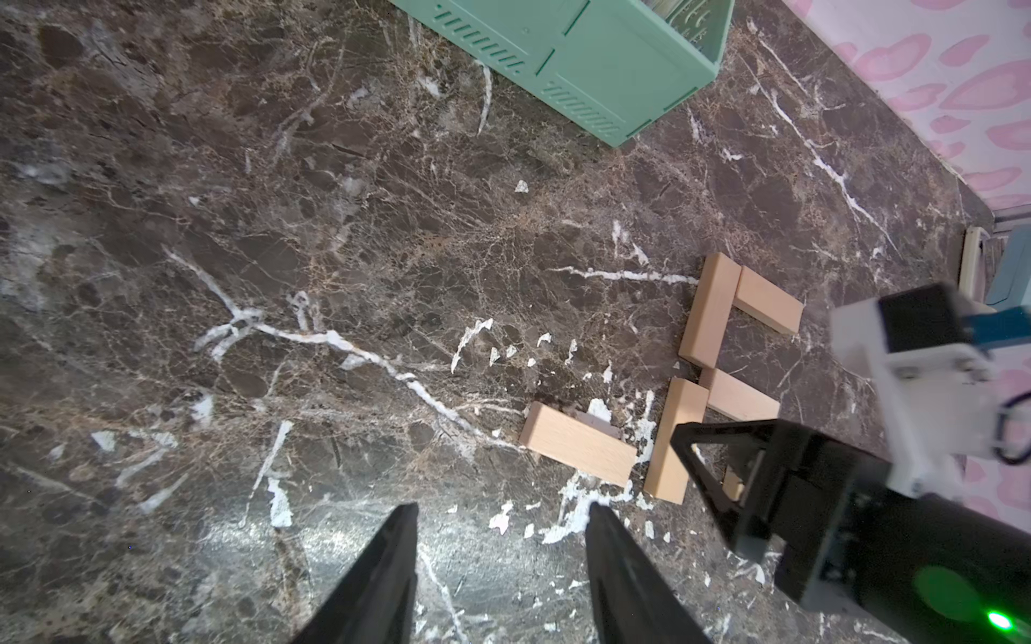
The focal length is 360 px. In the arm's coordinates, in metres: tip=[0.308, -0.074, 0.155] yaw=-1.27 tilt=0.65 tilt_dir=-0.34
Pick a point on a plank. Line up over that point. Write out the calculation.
Plank: pixel (556, 434)
Going straight down, the gripper lands at: (410, 418)
Gap right in the image ≈ 0.094 m
Gap up in the image ≈ -0.015 m
Image right, in the arm's axes = (cos(yaw), sin(yaw)) = (cos(-1.27), sin(-1.27)) = (0.296, -0.955)
Image up, in the arm's axes = (-sin(yaw), cos(yaw)) = (0.955, 0.296)
Move = gap right × image right + gap up × image up = 0.094 × (0.296, -0.955) + (-0.015) × (0.955, 0.296) = (0.013, -0.094) m
New position = tip + move = (0.308, -0.074) + (0.013, -0.094) = (0.321, -0.168) m
Distance to move = √(0.013² + (-0.094)²) = 0.095 m
Lined up before the move (within 0.02 m)? 0.095 ≥ 0.02, so no
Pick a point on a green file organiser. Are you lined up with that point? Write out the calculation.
Green file organiser: pixel (614, 63)
Going straight down, the gripper lands at: (410, 418)
Gap right in the image ≈ 0.105 m
Gap up in the image ≈ 0.198 m
Image right, in the arm's axes = (cos(yaw), sin(yaw)) = (cos(-1.27), sin(-1.27)) = (0.296, -0.955)
Image up, in the arm's axes = (-sin(yaw), cos(yaw)) = (0.955, 0.296)
Move = gap right × image right + gap up × image up = 0.105 × (0.296, -0.955) + 0.198 × (0.955, 0.296) = (0.220, -0.042) m
New position = tip + move = (0.308, -0.074) + (0.220, -0.042) = (0.528, -0.116) m
Distance to move = √(0.220² + (-0.042)²) = 0.224 m
Lined up (within 0.02 m)? 0.224 ≥ 0.02, so no
